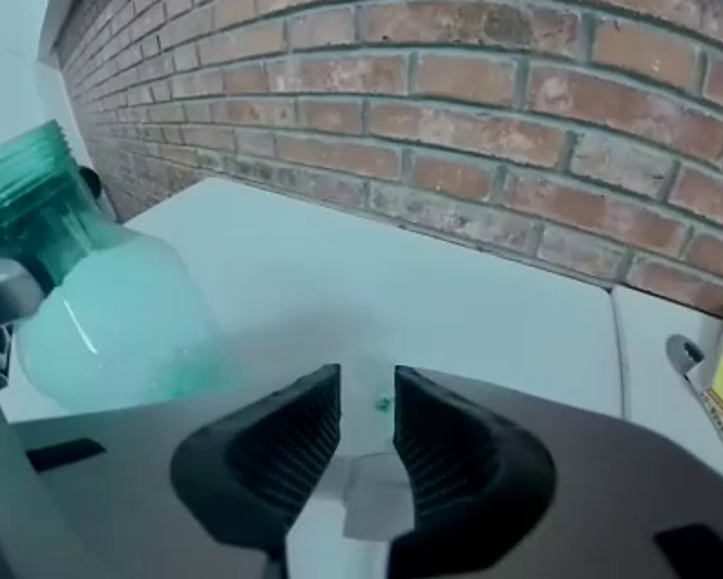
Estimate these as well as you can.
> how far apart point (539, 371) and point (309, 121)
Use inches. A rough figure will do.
I get 17 inches.
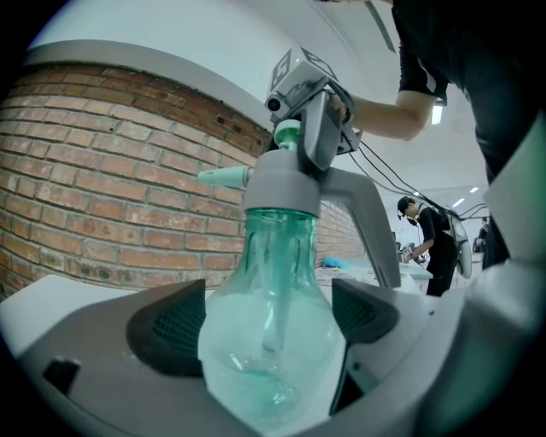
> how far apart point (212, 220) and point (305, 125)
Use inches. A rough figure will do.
I get 15 inches.
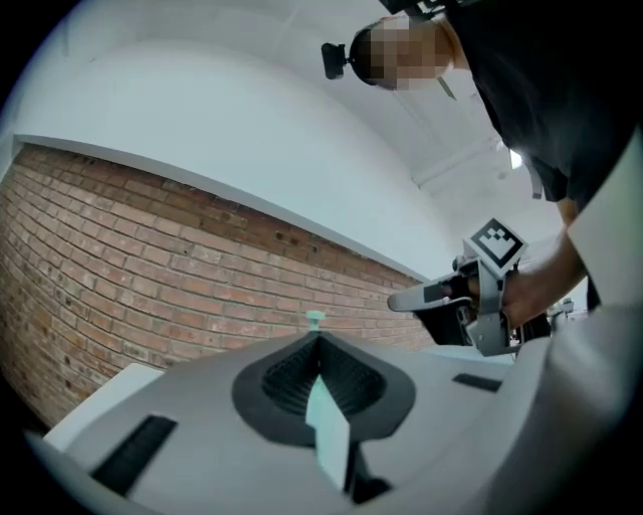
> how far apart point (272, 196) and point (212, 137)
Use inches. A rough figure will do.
I get 15 inches.
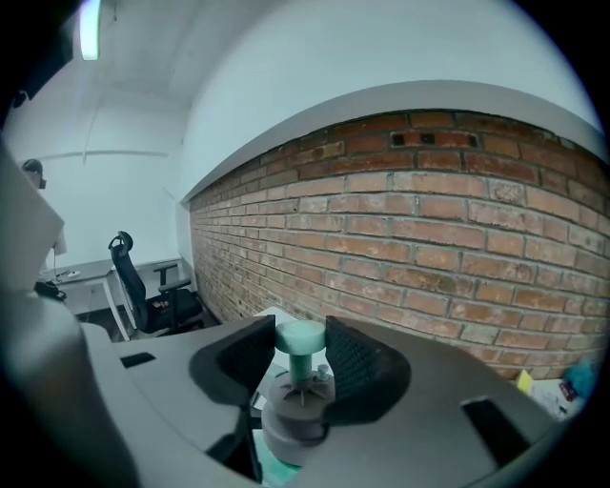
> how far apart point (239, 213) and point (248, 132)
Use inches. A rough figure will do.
I get 18 inches.
